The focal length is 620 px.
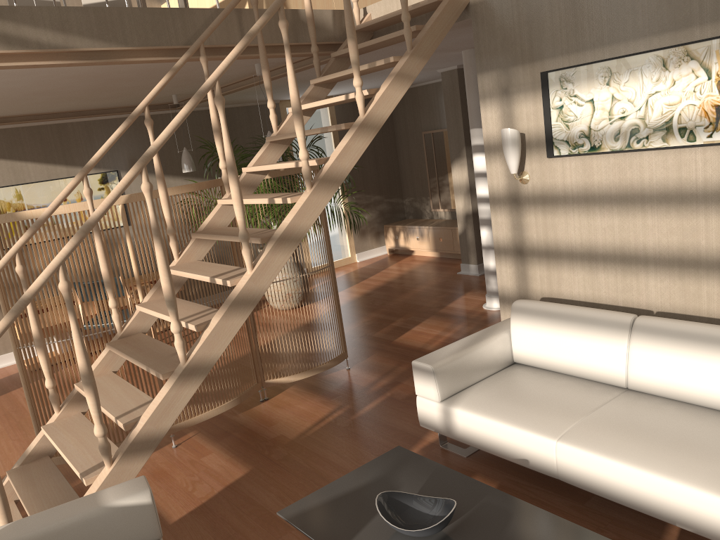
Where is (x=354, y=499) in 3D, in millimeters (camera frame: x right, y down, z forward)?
(-25, 969, 2632)

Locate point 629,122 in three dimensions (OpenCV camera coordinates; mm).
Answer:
(1401, -765, 3239)

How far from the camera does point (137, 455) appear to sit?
2767 millimetres

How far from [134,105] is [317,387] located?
13.6 feet

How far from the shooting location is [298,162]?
137 inches

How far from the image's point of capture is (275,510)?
3.18 metres

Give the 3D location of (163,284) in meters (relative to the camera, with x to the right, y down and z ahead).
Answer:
(-0.88, 0.06, 2.80)

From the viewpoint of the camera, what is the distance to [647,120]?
3.16 metres

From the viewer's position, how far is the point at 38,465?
3.30 metres

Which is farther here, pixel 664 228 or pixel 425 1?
pixel 425 1

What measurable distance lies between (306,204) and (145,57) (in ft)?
4.87

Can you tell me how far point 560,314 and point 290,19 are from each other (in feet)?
8.78

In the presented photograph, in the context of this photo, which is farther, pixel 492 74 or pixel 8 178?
pixel 8 178

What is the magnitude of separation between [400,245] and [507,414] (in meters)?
6.26

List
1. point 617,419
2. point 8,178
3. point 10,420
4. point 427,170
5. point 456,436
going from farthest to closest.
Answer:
1. point 427,170
2. point 8,178
3. point 10,420
4. point 456,436
5. point 617,419

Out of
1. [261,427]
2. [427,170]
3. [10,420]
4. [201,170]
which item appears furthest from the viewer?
[427,170]

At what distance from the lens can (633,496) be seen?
8.07ft

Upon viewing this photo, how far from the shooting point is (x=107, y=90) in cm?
538

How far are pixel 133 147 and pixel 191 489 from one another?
4.75 metres

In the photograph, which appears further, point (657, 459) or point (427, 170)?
point (427, 170)

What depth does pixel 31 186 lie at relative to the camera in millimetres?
6485

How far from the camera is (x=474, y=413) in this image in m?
3.09

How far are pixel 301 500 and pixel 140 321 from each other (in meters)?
1.59
